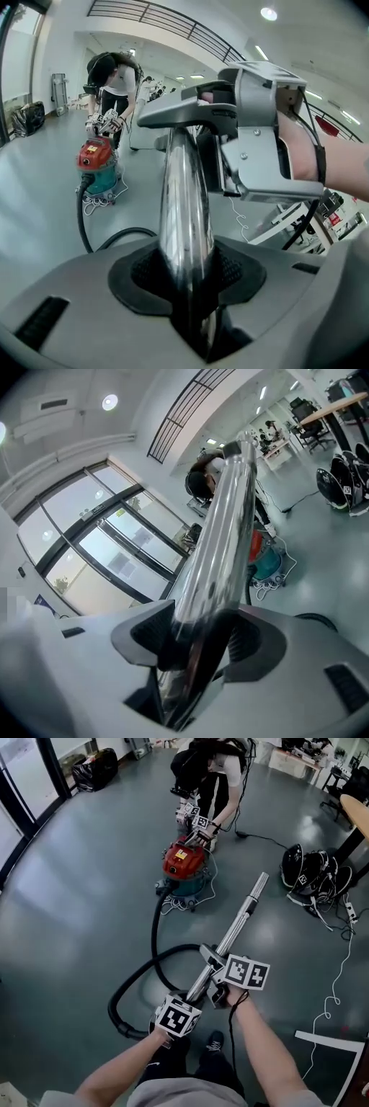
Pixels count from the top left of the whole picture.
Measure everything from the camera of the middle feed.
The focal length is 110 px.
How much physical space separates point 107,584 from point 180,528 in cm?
254.0

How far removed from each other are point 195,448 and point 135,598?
5.315 m

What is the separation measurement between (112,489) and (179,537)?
8.406 feet

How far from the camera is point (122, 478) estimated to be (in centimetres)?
296.2

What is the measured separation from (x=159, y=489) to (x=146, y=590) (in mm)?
2960

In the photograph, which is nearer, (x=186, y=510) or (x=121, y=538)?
(x=121, y=538)

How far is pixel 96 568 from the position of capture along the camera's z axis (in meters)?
2.011

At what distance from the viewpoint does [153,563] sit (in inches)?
106.29

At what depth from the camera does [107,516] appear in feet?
7.954

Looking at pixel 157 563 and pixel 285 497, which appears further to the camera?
pixel 157 563

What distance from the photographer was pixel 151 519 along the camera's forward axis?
304.8 centimetres

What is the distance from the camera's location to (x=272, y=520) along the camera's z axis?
1.137 metres

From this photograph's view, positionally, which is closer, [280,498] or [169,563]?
[280,498]

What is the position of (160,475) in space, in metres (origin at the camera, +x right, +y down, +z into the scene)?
(-0.923, -2.772, 3.370)

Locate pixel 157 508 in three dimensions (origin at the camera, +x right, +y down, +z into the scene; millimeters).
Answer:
(-876, -1417, 3286)

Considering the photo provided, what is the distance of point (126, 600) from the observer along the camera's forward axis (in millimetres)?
2123

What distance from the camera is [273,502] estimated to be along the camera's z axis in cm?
132.8

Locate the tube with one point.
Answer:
(217, 549)
